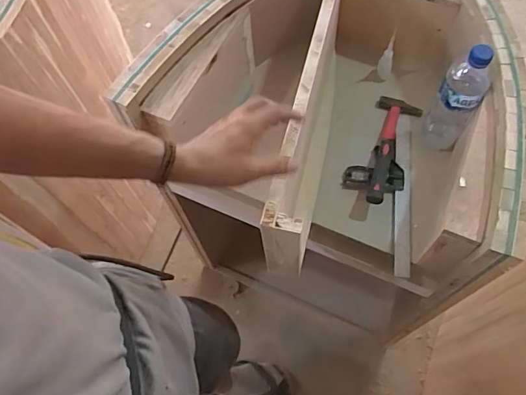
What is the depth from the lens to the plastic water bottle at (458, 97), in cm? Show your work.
Edges: (484, 43), (435, 149)
True span across the view ≈ 19.0 cm
Apparent span = √((484 - 435)² + (149 - 43)²) = 117 px
Focal length ≈ 450 px
Depth = focal length · true span / apparent span = 450 · 19.0 / 117 = 73.1 cm
